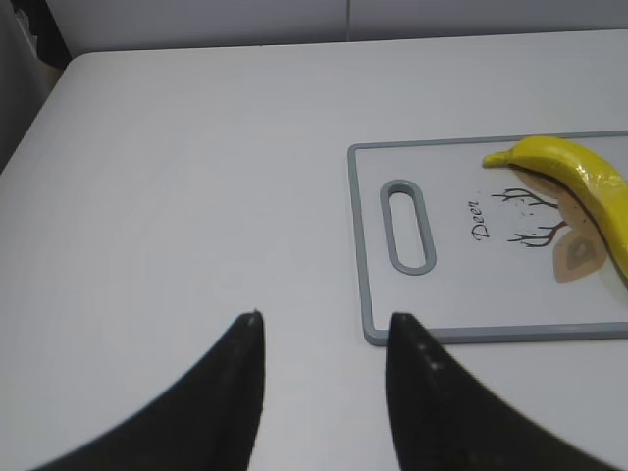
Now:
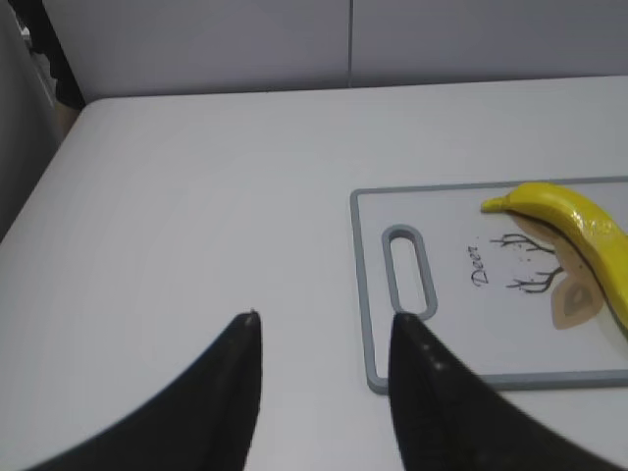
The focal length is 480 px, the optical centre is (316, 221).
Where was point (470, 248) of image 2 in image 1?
[471, 203]
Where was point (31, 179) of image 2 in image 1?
[18, 135]
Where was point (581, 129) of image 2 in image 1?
[587, 83]
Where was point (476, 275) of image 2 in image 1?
[476, 229]
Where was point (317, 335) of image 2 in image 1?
[313, 289]
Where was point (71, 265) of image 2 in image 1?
[59, 221]
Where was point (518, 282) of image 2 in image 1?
[520, 236]
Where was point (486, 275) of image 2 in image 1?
[486, 229]
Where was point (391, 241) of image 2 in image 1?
[389, 197]
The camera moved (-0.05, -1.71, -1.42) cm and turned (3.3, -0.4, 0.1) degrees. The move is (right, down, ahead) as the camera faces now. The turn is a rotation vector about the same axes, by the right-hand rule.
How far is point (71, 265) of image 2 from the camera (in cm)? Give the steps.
In image 1: (59, 221)
Lens distortion: small
Corrected for the turn = (59, 221) rotated by (-3.3, 0.4, -0.1) degrees = (63, 249)
Parallax in y = 249 - 265 = -16 px
Pixels from centre = 249 - 221 = 28 px
Depth = (focal length × move down - pixels from centre × move ahead) / parallax = (480 × (-1.71) - 28 × (-1.42)) / (-16) = (-820.8 - (-39.76)) / (-16) = -781.04 / (-16) = 48.8 cm
